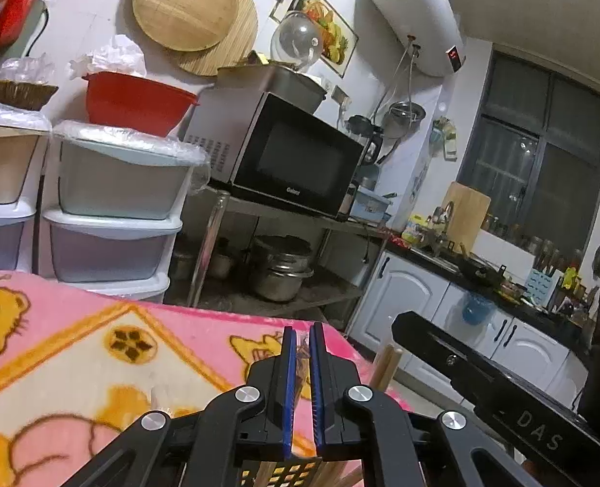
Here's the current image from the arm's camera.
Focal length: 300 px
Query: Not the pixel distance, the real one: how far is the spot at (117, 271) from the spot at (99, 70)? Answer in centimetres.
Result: approximately 45.4 centimeters
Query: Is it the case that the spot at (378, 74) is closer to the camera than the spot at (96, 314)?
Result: no
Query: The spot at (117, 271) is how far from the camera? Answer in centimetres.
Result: approximately 60.7 centimeters
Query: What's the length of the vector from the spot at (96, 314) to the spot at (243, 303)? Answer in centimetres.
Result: approximately 60.9 centimeters
